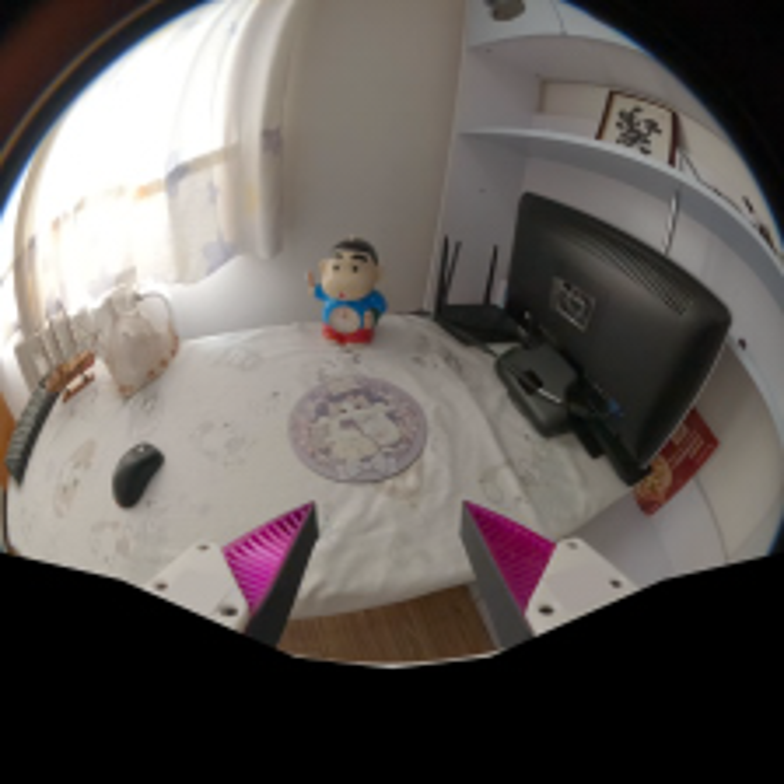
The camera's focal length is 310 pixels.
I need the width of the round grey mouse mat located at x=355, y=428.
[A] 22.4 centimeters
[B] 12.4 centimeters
[A]
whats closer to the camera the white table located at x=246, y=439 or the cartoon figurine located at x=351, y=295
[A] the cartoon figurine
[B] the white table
[B]
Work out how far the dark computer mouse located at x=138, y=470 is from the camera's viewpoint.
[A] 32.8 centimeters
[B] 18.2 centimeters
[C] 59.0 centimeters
[A]
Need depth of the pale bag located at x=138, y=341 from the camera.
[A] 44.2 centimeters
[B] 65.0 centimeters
[A]
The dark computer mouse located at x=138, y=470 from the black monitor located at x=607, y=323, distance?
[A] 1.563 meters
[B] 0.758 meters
[B]
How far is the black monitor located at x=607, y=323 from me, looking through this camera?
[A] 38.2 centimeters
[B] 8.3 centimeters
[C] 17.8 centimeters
[A]
